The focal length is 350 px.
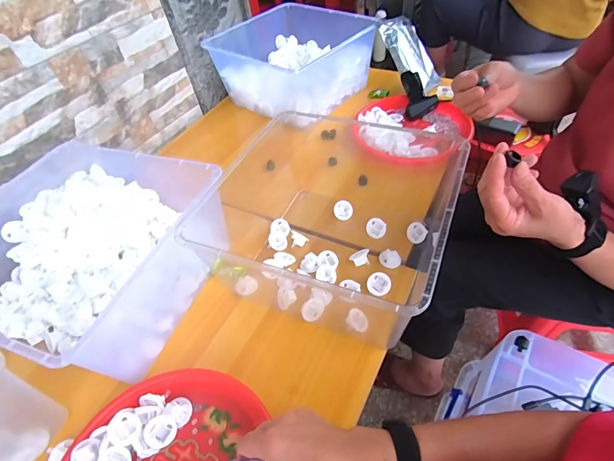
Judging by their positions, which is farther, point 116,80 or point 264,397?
point 116,80

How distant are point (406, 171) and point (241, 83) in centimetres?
43.9

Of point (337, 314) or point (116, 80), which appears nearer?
point (337, 314)

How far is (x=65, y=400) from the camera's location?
0.432m

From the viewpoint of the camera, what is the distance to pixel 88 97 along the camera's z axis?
2.198ft

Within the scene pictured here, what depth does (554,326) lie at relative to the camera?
65.9 centimetres

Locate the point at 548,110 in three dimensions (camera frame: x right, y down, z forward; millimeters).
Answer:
(393, -191, 556)

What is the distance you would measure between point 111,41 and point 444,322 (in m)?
0.781

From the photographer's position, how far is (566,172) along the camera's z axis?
1.722ft

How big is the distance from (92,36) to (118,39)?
0.046 m

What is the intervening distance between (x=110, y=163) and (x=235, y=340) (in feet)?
1.128

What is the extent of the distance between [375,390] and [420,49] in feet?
2.710

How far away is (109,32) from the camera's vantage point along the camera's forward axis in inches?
26.33

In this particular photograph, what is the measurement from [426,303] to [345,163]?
0.421 metres

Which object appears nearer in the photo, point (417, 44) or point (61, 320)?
point (61, 320)

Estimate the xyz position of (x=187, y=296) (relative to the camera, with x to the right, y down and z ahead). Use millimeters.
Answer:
(-171, 99, 504)

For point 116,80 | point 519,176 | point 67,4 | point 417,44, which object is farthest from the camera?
point 417,44

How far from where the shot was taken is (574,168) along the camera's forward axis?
0.511 metres

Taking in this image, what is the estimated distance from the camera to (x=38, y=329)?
1.608 ft

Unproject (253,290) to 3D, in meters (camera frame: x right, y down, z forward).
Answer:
(-0.076, 0.092, 0.509)

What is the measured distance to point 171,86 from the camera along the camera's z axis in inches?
31.50

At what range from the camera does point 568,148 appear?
535mm

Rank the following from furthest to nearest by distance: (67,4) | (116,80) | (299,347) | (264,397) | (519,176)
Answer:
(116,80) > (67,4) > (299,347) > (264,397) > (519,176)
